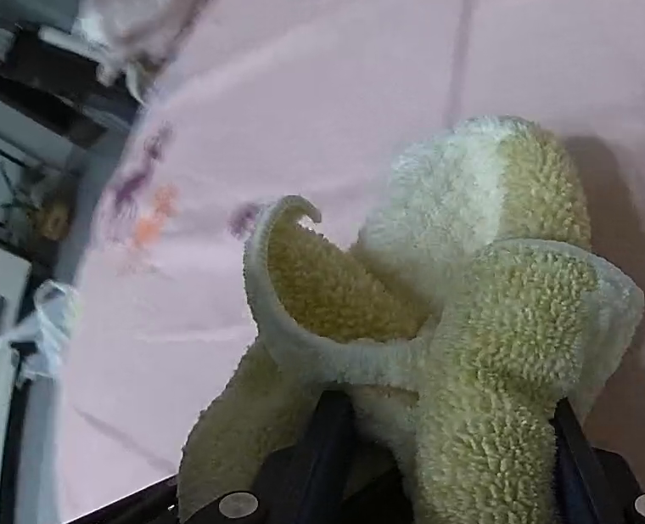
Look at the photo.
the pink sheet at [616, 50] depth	16.6cm
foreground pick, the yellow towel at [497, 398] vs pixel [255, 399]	The yellow towel at [497, 398]
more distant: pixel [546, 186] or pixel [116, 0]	Pixel [116, 0]
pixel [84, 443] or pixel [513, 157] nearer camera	Pixel [513, 157]
